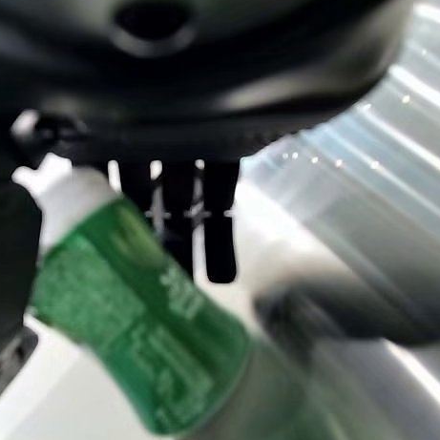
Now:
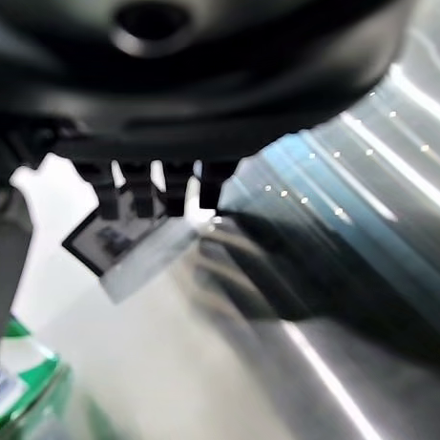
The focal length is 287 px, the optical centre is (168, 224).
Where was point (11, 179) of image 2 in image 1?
on the gripper
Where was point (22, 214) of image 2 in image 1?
on the gripper
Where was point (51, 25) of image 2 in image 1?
on the gripper
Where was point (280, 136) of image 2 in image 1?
on the gripper
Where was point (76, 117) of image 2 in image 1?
on the gripper
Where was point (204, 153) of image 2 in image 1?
on the gripper
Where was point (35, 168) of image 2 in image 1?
on the gripper
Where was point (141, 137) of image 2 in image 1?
on the gripper
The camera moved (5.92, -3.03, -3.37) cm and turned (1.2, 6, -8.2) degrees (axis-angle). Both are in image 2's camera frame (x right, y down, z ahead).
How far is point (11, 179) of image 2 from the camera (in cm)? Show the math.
In image 1: it moves with the camera, so can't triangulate
Depth by eye ~ 7.0 cm
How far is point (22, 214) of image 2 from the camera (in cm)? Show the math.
In image 1: it moves with the camera, so can't triangulate
Depth by eye ~ 7.2 cm
